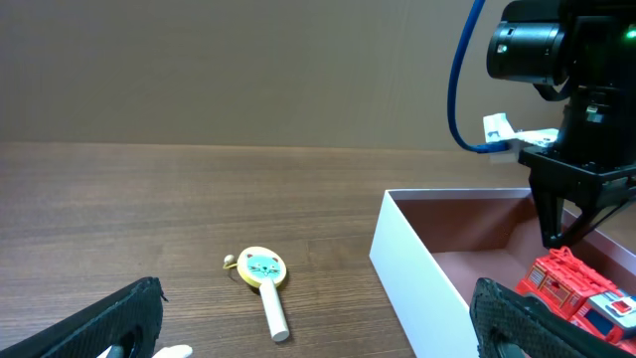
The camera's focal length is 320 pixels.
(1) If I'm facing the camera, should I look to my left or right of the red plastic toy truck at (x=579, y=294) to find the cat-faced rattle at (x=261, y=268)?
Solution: Right
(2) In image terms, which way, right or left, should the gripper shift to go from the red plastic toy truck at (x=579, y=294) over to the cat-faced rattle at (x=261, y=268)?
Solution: Left
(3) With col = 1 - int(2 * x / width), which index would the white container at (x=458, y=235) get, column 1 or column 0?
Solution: Column 0
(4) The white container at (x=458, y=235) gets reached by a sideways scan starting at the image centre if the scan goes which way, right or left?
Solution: Right
